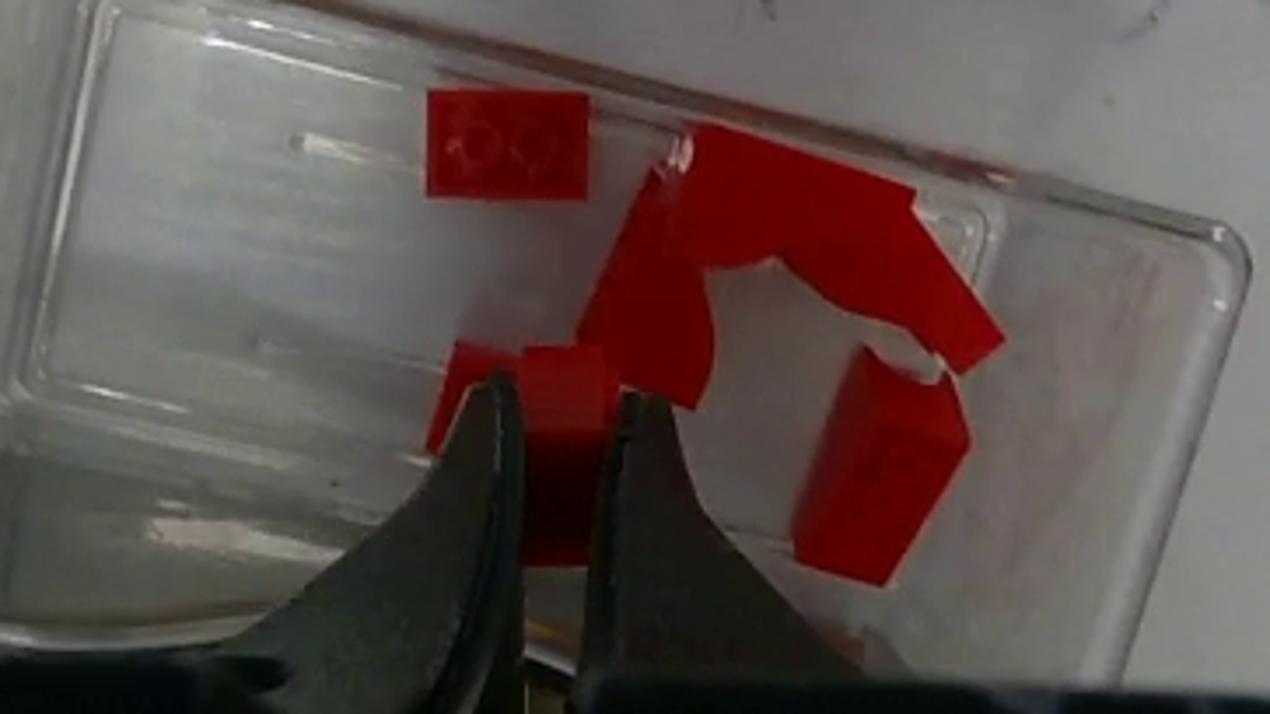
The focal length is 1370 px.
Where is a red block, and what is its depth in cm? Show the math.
Location: (893, 446)
Opposite edges: (847, 576), (916, 381)
Span in pixels = sqrt((916 - 847)^2 + (576 - 381)^2) = 207 px
Physical span ≈ 3.3 cm
Distance = focal length * physical span / span in pixels = 1370 * 3.3 / 207 = 21.8 cm
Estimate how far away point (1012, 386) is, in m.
0.23
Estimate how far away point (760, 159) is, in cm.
18.6
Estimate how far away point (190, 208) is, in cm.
21.2
